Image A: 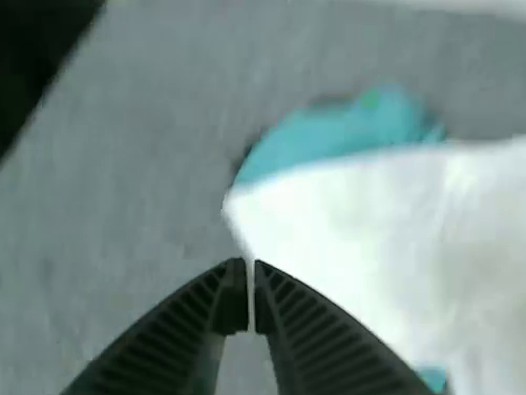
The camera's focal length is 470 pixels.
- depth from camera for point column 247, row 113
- approximately 41.1 cm
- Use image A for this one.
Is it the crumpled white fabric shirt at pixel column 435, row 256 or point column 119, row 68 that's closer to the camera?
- the crumpled white fabric shirt at pixel column 435, row 256
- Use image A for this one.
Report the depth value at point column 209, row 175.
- approximately 39.5 cm
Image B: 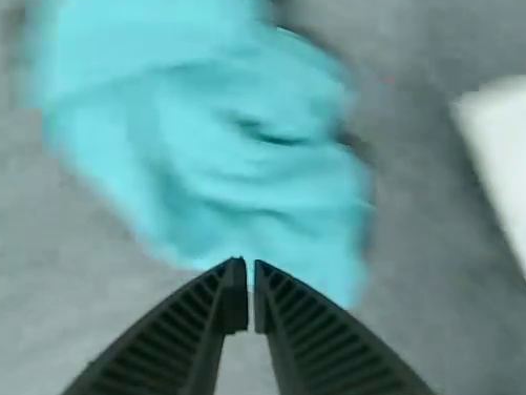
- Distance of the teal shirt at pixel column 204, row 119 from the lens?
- approximately 24.0 cm
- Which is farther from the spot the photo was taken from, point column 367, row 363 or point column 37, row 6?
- point column 37, row 6
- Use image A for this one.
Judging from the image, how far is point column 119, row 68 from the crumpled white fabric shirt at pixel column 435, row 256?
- approximately 33.1 cm
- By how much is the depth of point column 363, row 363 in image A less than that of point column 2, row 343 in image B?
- 21.4 cm
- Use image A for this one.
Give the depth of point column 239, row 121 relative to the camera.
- approximately 40.9 cm
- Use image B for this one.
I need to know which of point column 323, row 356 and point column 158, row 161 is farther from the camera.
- point column 158, row 161
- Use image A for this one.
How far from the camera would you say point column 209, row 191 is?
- approximately 38.9 cm
